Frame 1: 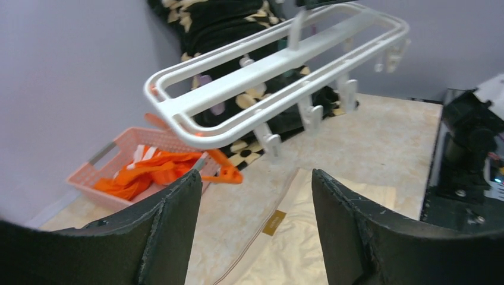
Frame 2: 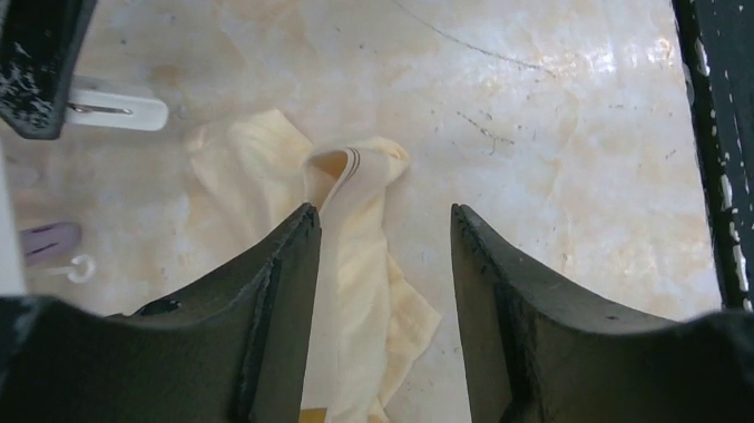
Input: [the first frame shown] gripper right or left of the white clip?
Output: left
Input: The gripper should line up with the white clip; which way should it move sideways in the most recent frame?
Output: left
